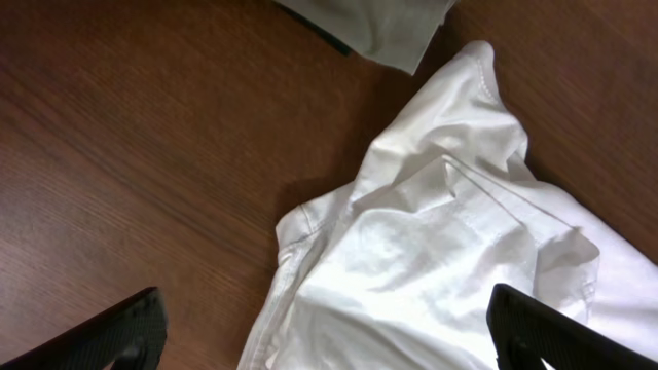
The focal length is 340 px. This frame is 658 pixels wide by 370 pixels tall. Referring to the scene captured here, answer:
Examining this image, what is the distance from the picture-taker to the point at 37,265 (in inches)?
7.68

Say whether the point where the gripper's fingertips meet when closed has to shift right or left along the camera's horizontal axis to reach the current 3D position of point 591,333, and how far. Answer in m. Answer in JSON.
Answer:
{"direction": "right", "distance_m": 0.053}

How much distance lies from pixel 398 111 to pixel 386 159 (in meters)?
0.038

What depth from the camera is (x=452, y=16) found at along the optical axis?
220 millimetres

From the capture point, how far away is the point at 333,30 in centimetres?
17.2

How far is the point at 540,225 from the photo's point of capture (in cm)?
22.4

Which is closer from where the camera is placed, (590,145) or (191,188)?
(191,188)

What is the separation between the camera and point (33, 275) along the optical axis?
0.195 meters

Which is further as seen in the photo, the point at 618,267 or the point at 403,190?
the point at 618,267

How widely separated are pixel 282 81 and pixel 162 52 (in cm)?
7.3

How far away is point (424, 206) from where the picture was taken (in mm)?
207

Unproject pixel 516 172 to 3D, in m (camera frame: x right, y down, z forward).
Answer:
(0.123, -0.009, 0.219)

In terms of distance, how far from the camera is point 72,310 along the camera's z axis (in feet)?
0.651

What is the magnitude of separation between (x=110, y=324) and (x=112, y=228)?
0.152 m

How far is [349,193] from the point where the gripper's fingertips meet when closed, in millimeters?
116

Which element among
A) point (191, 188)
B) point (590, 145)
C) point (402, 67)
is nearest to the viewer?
point (402, 67)

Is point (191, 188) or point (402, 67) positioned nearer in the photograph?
point (402, 67)

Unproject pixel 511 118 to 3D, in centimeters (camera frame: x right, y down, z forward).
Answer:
(11.3, -4.2, 20.7)

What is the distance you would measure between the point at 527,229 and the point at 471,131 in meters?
0.080

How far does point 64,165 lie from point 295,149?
13.7 centimetres

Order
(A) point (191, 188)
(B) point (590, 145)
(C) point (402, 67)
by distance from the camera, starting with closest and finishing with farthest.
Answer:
1. (C) point (402, 67)
2. (A) point (191, 188)
3. (B) point (590, 145)

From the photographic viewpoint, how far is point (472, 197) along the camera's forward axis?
215mm

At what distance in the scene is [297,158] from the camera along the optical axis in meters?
0.212

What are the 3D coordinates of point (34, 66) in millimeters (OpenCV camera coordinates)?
(-172, -69, 192)

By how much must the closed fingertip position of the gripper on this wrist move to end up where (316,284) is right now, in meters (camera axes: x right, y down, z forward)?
(-0.008, 0.027, 0.111)

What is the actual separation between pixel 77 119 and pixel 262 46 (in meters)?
0.118

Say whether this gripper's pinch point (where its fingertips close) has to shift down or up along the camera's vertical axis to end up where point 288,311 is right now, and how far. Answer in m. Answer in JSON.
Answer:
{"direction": "down", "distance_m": 0.046}
